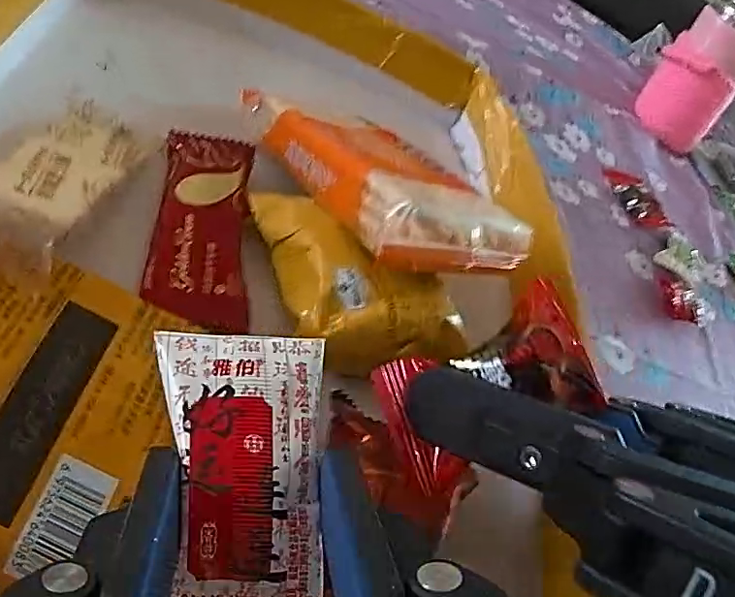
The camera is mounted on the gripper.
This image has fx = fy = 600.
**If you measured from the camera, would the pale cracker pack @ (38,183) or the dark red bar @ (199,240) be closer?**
pale cracker pack

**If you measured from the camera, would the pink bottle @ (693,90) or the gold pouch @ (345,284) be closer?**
gold pouch

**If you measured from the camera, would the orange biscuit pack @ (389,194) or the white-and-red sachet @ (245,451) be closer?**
white-and-red sachet

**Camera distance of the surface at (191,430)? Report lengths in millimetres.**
112

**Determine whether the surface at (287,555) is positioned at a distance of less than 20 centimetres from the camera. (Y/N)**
Y.

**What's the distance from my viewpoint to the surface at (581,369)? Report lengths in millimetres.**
138

